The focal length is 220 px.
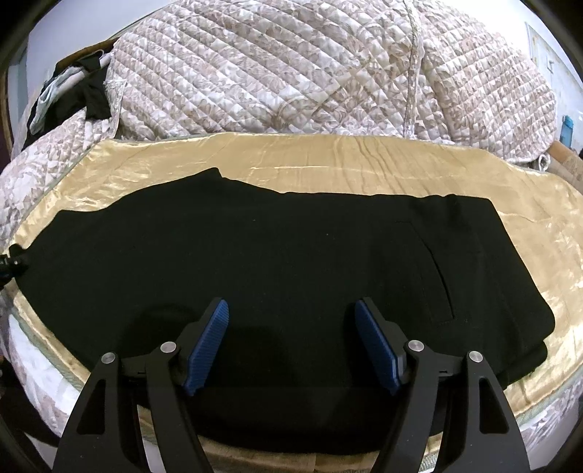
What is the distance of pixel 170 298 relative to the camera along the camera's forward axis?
12.4cm

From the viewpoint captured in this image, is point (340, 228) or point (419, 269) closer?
point (419, 269)

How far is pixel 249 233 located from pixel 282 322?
2.80 inches

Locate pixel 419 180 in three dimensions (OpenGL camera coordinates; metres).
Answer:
(0.165, 0.081, -0.244)

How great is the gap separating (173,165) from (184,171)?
0.178ft

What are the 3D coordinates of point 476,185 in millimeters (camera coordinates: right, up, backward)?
(261, 81, -225)

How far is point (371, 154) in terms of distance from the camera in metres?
0.31

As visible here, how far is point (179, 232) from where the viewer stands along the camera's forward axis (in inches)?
6.43

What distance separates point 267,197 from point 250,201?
0.053ft

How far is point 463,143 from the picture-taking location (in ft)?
1.29

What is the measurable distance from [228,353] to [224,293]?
3.8cm

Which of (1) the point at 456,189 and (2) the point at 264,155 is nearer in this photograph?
(1) the point at 456,189

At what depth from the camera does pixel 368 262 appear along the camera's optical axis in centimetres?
13.4

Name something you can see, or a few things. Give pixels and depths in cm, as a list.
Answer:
- black pants [292, 262]: 13.8 cm
- gold satin cover [328, 164]: 27.6 cm
- quilted bedspread [292, 73]: 36.0 cm

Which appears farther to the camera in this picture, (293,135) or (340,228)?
(293,135)

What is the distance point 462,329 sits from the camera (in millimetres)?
88

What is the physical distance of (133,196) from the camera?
0.691 feet

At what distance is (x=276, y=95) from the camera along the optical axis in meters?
0.39
